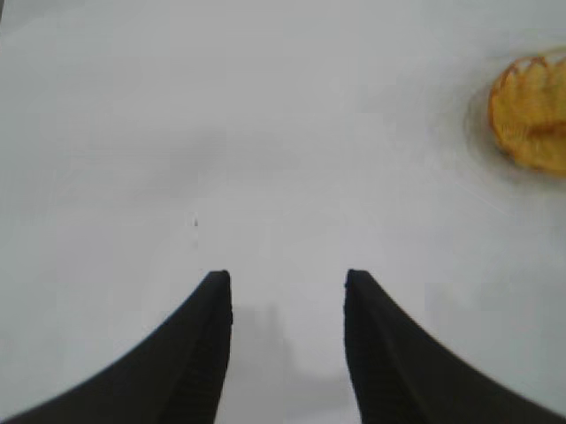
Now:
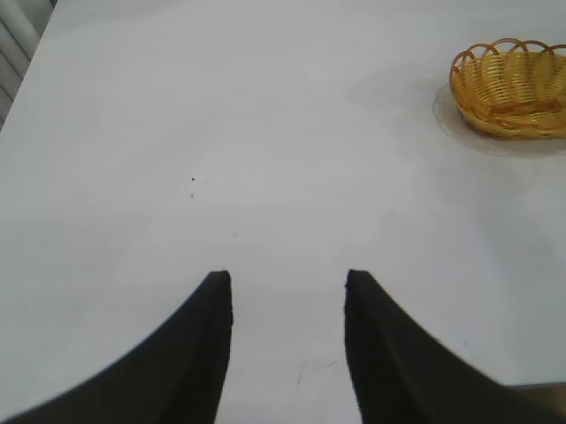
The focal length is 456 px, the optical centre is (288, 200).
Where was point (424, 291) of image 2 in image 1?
hidden
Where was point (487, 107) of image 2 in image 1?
[526, 131]
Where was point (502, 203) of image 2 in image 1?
[530, 255]
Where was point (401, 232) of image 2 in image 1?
[421, 293]
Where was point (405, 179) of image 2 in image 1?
[427, 225]
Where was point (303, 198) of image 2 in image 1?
[318, 251]
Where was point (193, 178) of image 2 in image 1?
[199, 228]
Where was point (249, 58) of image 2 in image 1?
[252, 53]
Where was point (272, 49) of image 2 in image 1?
[278, 37]
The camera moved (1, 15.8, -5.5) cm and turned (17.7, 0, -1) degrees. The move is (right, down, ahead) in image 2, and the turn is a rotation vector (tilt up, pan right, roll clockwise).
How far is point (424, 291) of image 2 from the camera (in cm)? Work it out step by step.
In image 1: hidden, so can't triangulate
Estimated depth: about 35.1 cm
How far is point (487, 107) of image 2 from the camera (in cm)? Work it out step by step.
In image 1: (526, 131)
Lens distortion: small
Corrected for the turn = (526, 131) rotated by (-17.7, 0, 1) degrees = (527, 277)
Shift in y = 277 - 107 = 170 px
Pixels from centre = 277 - 200 = 77 px
Depth = (focal length * move down - pixels from centre * move ahead) / shift = (456 * 15.8 - 77 * (-5.5)) / 170 = (7204.8 - (-423.5)) / 170 = 7628.3 / 170 = 44.9 cm
